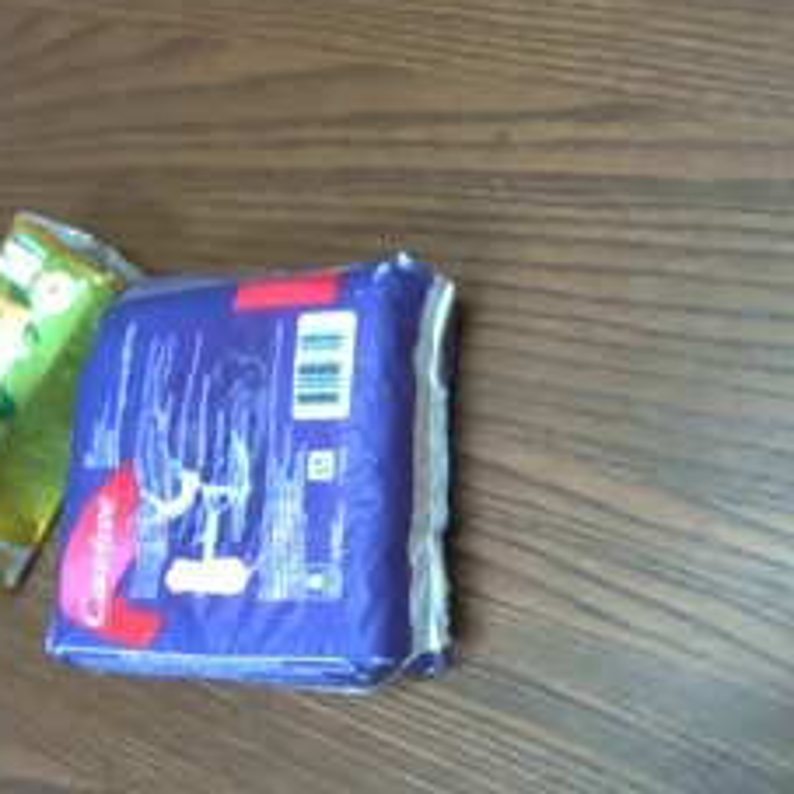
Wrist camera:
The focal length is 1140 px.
Which way does the blue-purple packet at (257,473) travel if it's shoved inward, toward the photo's middle, right or left? Right.
If a horizontal line sweeps up the photo from its bottom edge, which would it touch first, the barcode or the blue-purple packet at (257,473)? The blue-purple packet.
